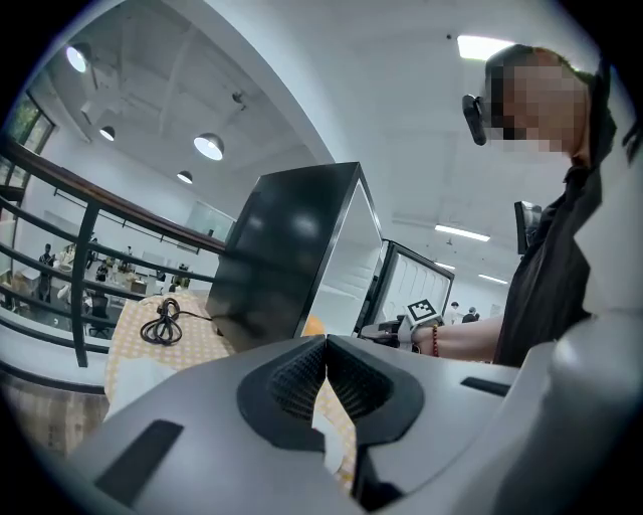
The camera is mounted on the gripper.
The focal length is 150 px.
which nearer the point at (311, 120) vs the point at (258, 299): The point at (258, 299).
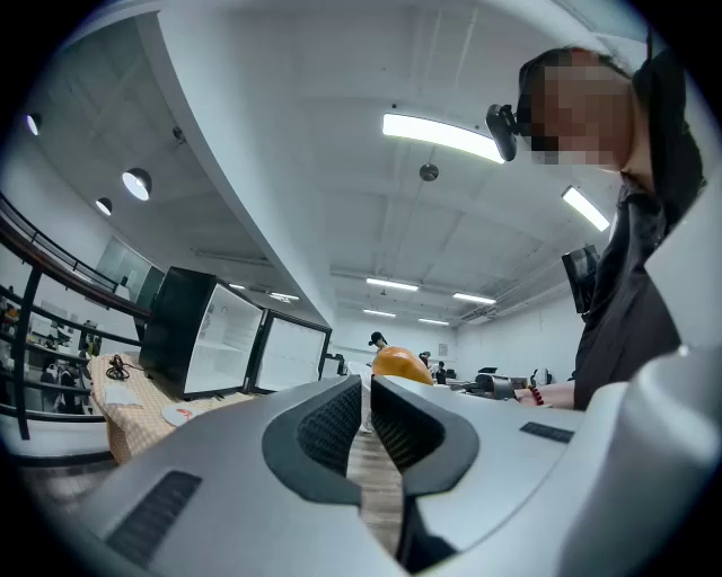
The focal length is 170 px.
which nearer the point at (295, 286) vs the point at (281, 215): The point at (281, 215).
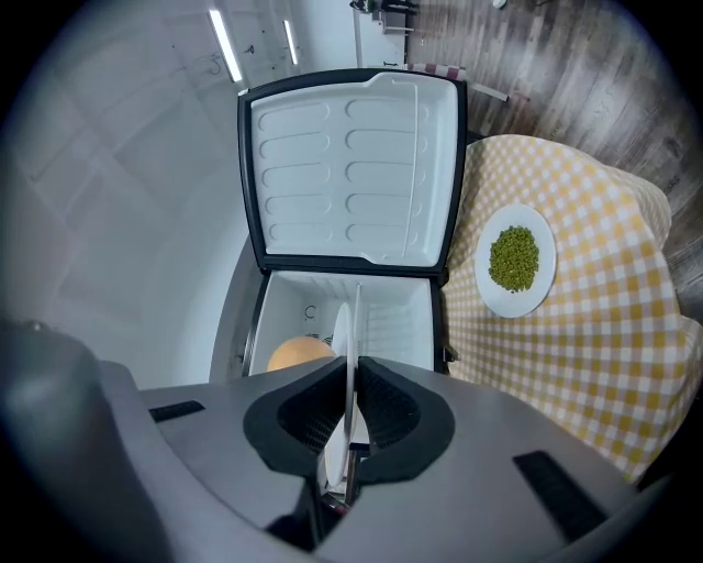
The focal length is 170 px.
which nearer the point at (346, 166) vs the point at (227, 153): The point at (346, 166).
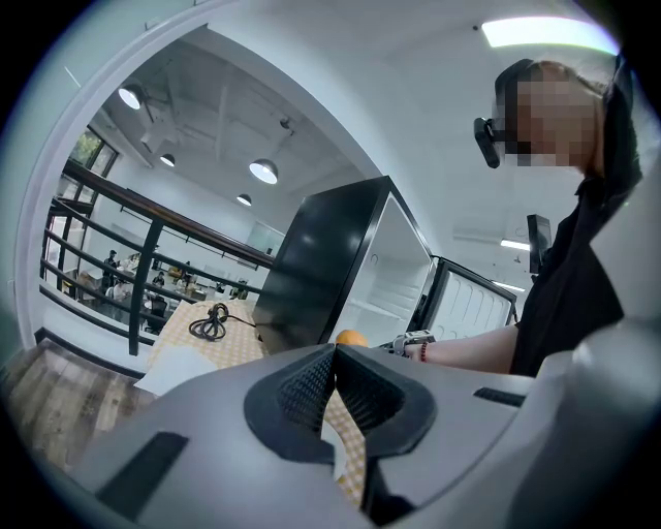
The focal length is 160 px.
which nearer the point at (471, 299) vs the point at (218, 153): The point at (471, 299).
